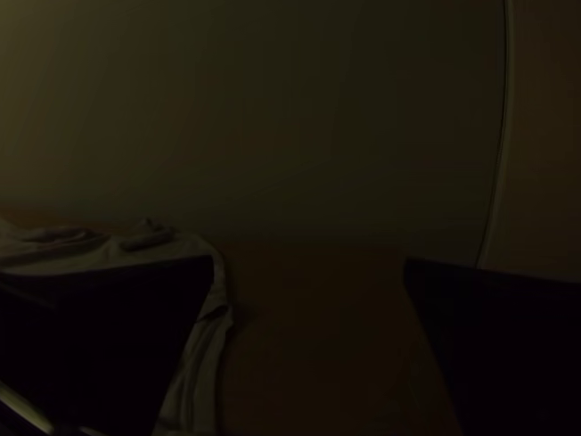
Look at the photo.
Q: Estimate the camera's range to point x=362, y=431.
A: 0.190 m
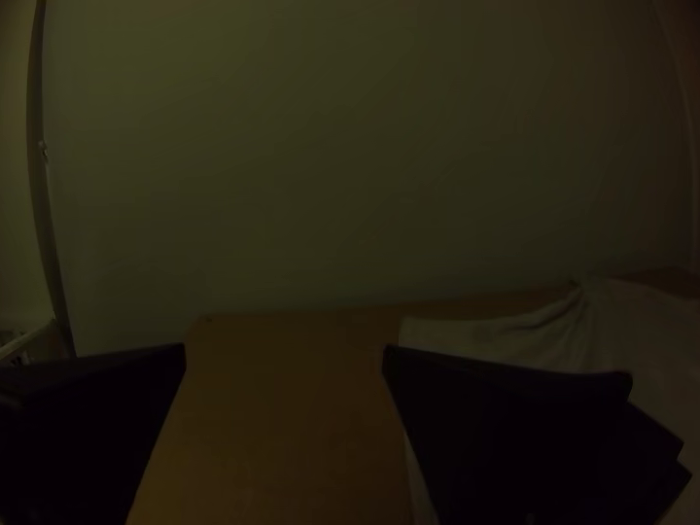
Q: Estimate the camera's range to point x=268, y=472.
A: 0.222 m
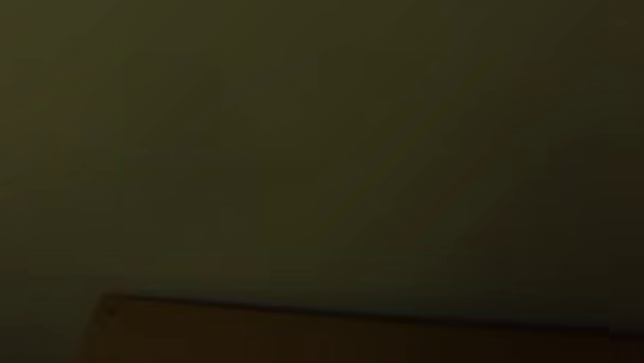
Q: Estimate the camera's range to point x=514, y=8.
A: 0.446 m
